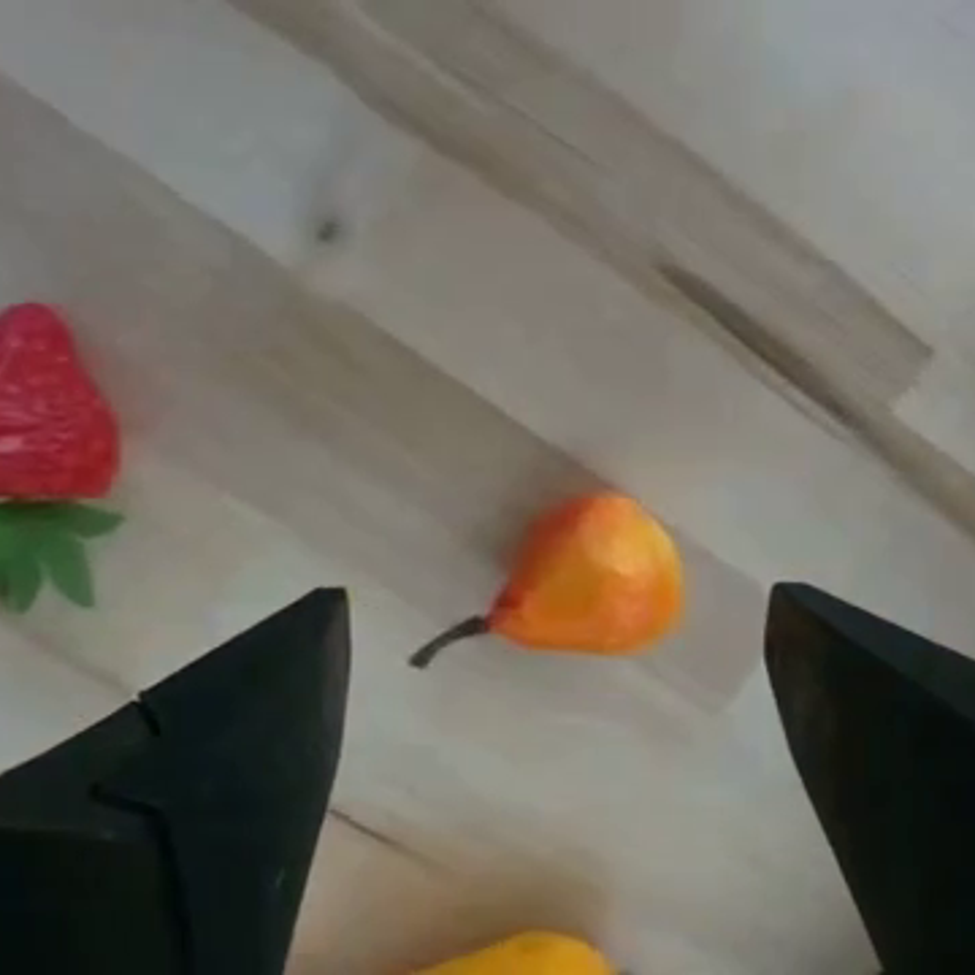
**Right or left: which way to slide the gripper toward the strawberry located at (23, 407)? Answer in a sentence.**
Horizontally, the strawberry located at (23, 407) is offset from the gripper to the left.

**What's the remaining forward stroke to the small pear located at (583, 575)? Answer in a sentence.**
For the fingertips to be even with the small pear located at (583, 575), the arm must advance 4.2 cm.

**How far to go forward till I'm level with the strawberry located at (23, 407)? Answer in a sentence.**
Along where the gripper points, the separation between its tips and the strawberry located at (23, 407) is 4.3 cm.

